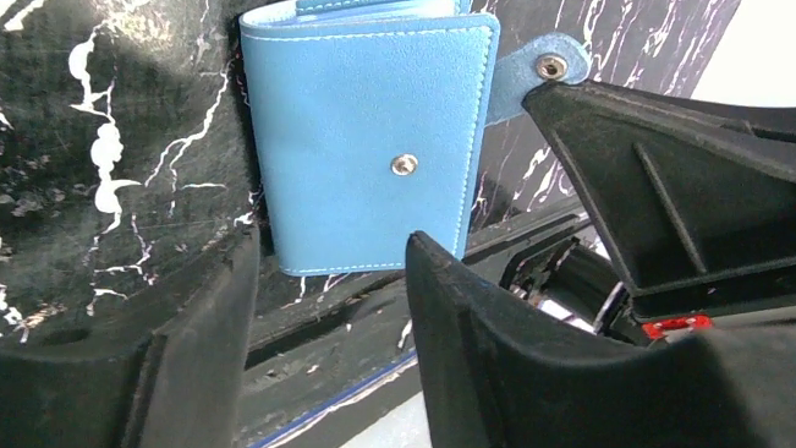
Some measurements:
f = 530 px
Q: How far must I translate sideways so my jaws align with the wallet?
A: Right 0.015 meters.
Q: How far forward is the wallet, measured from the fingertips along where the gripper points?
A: 0.043 meters.
